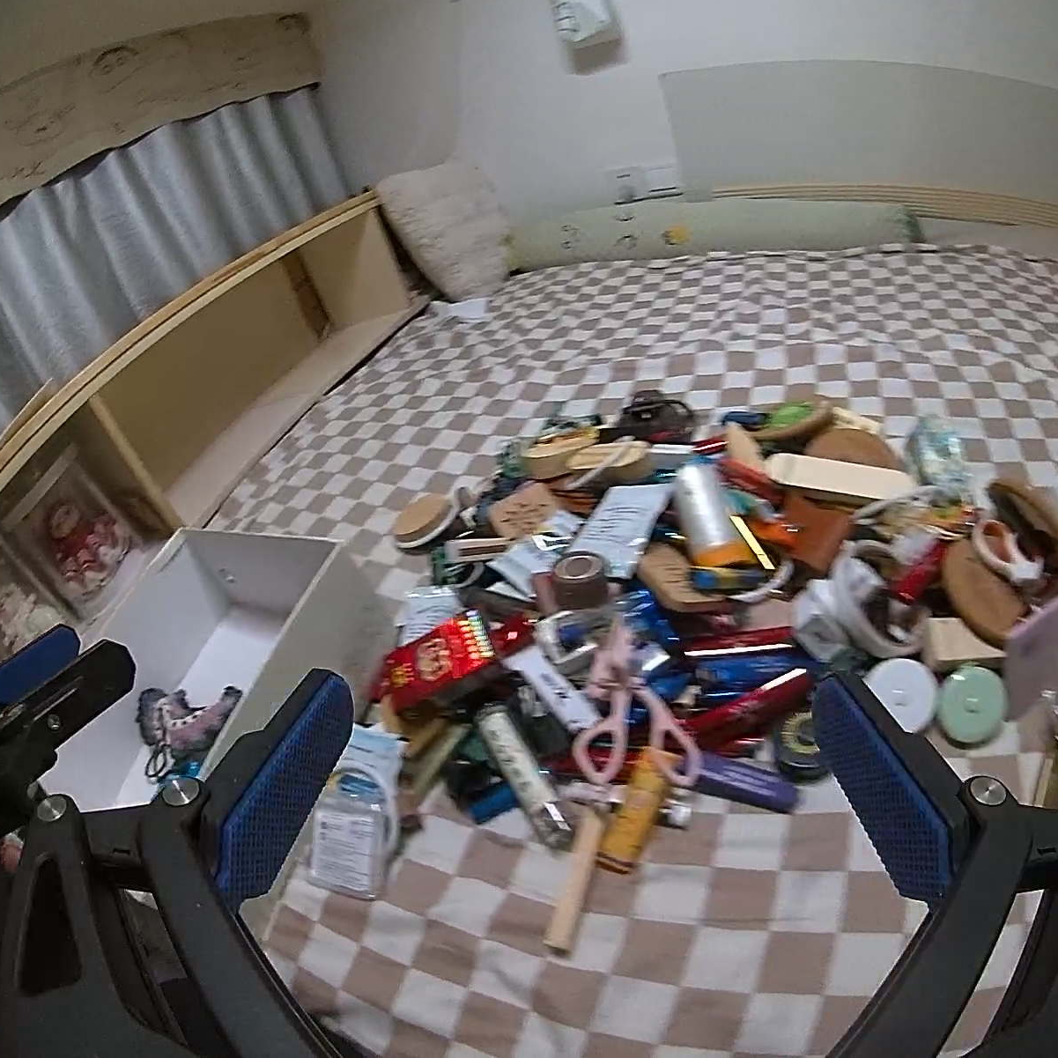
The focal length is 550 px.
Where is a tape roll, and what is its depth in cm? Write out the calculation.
Location: (578, 574)
Edge pixels: (576, 553), (583, 608)
Size in pixels = sqrt((583 - 576)^2 + (608 - 553)^2) = 55 px
True size: about 4.2 cm
Distance from the camera = focal length * true size / size in pixels = 550 * 4.2 / 55 = 42.0 cm
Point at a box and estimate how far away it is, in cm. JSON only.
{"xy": [250, 610], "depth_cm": 51.2}
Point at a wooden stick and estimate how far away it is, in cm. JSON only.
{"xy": [563, 924], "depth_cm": 24.3}
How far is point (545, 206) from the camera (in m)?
1.169
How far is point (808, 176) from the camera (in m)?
0.939
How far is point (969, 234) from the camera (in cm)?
82.7
